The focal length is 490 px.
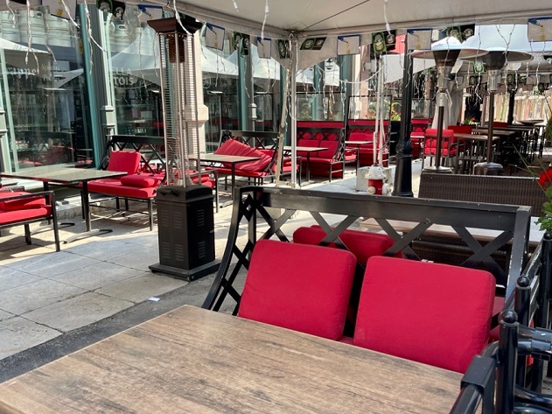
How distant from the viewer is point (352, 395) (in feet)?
5.37

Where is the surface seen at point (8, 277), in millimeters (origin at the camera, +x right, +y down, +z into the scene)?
(-2954, 773, 5492)

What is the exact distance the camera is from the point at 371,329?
2375 millimetres

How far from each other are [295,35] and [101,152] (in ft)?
15.8

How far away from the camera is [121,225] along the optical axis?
787cm

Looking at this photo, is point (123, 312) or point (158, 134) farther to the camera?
point (158, 134)

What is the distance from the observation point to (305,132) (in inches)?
525

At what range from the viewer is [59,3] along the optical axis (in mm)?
4377

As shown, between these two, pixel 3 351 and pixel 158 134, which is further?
pixel 158 134

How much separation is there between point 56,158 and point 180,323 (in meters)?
7.86

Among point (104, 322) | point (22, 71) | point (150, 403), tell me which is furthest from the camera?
point (22, 71)

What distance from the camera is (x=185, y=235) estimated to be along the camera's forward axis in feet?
17.4

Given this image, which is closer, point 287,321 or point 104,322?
point 287,321

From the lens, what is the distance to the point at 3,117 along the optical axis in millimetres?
7923

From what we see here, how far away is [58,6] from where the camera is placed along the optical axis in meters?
4.40

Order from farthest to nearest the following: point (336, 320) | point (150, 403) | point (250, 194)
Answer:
point (250, 194) → point (336, 320) → point (150, 403)

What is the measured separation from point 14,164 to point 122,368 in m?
7.60

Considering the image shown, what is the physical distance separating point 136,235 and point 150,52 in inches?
207

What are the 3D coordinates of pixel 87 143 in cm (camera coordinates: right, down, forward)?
(-364, -122, 959)

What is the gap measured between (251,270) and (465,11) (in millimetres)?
4459

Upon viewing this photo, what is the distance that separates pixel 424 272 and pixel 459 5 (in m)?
4.20

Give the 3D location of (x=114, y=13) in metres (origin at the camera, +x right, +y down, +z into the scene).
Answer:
(-1.55, -1.86, 4.76)

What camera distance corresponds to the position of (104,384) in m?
1.75
